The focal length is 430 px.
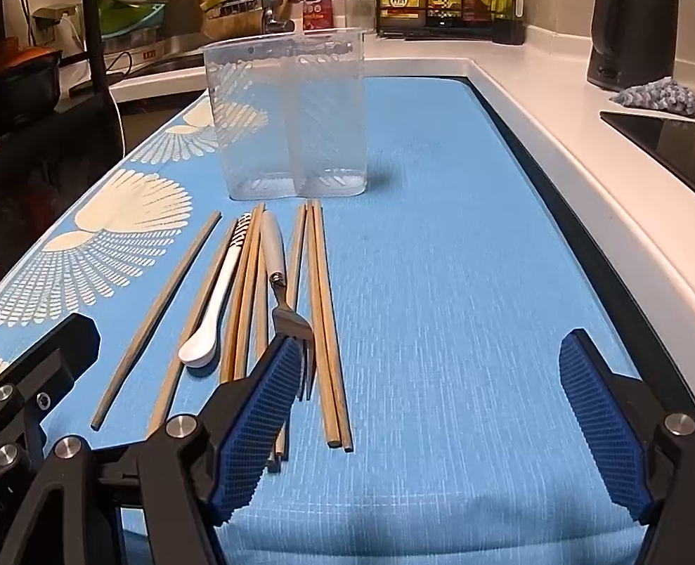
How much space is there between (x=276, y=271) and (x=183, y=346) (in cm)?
8.7

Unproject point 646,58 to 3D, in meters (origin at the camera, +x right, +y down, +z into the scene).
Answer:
(0.450, -0.340, 0.477)

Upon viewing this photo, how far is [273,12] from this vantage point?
3.565ft

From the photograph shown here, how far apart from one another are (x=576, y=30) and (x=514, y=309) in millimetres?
861

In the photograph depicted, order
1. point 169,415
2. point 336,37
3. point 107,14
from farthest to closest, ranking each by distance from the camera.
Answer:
point 107,14 > point 336,37 > point 169,415

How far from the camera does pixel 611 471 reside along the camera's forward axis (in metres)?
0.07

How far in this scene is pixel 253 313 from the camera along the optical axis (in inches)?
10.99

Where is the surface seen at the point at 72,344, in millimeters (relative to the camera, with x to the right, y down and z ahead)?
(-95, 24, 125)

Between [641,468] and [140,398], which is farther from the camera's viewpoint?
[140,398]

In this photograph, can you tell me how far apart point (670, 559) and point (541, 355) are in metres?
0.20

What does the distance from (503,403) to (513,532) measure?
7.2 cm

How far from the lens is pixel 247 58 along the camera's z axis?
0.34 meters

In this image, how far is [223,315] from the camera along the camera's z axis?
28.4 cm

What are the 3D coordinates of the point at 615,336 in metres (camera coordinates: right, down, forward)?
(0.164, 0.038, 0.230)

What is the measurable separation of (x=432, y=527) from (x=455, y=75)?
2.632 feet

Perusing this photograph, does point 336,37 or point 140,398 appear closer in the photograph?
point 140,398

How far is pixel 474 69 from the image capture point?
0.68 meters

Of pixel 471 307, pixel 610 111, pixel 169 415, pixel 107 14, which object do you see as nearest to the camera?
pixel 169 415

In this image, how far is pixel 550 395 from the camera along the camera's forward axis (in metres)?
0.21

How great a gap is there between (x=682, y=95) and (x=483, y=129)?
31.3cm

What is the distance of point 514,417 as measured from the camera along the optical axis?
0.20 m

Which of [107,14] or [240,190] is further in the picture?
[107,14]

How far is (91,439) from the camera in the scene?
20.3cm
